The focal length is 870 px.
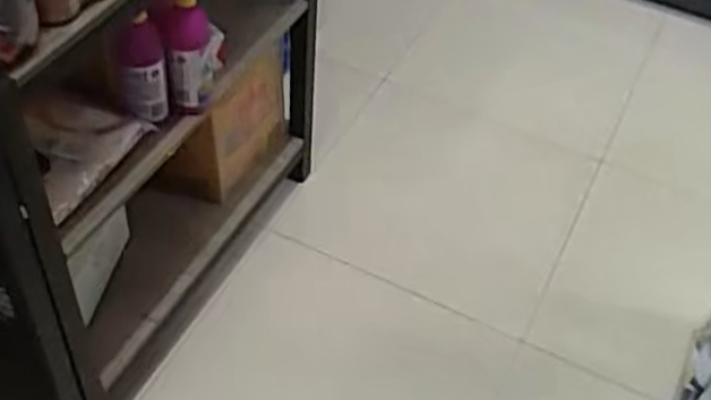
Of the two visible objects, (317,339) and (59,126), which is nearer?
(59,126)

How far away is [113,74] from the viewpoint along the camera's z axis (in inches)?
49.98

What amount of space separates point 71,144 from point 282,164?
62.0cm

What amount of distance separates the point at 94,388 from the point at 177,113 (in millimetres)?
453

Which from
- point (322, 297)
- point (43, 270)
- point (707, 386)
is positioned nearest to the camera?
point (43, 270)

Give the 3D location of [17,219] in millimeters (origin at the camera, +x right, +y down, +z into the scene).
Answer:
(-405, 23, 1035)

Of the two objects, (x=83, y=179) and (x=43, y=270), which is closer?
(x=43, y=270)

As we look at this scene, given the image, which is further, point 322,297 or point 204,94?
point 322,297

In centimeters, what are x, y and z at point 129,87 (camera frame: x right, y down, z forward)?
(-33.2, -16.5, 127.2)

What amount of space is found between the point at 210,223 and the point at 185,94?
1.306 feet

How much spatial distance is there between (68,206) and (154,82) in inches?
8.85

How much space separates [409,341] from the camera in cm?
183.7

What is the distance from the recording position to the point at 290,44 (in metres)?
1.76

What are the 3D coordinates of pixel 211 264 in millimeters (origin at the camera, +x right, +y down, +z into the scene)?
(-282, 126, 1699)

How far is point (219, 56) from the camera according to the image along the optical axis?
1355 mm

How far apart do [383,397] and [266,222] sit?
439mm

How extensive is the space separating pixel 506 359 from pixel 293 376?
44.3 centimetres

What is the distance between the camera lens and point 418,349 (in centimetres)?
184.2

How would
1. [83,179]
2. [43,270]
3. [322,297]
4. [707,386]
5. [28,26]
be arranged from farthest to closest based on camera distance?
[322,297]
[707,386]
[83,179]
[43,270]
[28,26]

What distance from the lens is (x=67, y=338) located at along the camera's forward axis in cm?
126.9

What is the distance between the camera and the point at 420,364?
184.6 cm

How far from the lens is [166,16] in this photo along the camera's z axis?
4.016 feet

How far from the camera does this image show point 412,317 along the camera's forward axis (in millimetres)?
1823
